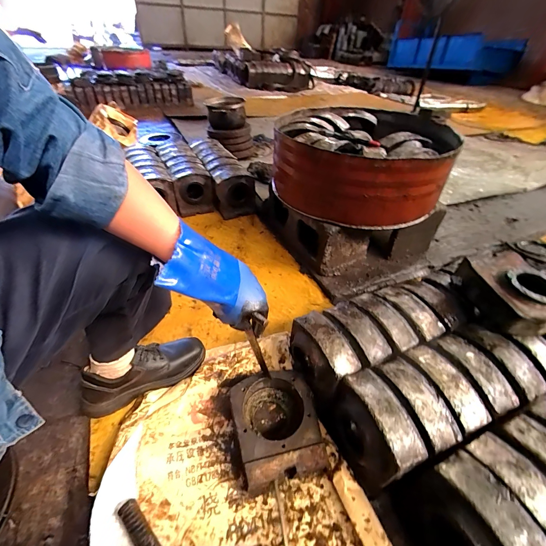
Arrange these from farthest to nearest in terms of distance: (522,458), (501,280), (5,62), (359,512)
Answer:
(501,280) > (359,512) > (522,458) > (5,62)

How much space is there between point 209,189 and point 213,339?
71.6 cm

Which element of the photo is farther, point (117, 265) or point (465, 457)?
point (465, 457)

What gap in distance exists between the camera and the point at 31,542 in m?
0.46

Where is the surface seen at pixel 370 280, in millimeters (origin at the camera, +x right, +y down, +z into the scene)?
(310, 25, 910)

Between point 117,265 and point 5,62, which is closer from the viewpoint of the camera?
point 5,62

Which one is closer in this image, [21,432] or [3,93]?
[3,93]

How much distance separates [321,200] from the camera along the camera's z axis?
80.6 centimetres

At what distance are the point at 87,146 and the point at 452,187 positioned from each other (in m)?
1.56

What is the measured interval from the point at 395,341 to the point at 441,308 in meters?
0.15

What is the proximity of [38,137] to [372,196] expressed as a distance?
0.69 m

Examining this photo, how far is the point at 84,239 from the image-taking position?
1.168ft

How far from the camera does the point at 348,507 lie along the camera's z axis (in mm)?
484

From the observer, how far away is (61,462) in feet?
1.79

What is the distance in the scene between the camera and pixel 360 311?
2.029ft

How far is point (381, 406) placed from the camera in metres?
0.47

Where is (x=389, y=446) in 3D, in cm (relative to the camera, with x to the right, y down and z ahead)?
(17.5, 26.0, 42.9)

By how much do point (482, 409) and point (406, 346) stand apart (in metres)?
0.15

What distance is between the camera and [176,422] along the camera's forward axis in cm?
58.3

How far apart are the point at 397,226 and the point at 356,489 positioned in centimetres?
62.2

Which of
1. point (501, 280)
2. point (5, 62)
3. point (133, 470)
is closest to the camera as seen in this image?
point (5, 62)

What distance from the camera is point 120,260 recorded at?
385 millimetres

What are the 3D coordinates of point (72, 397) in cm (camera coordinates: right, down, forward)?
(-44.8, 27.9, 63.9)
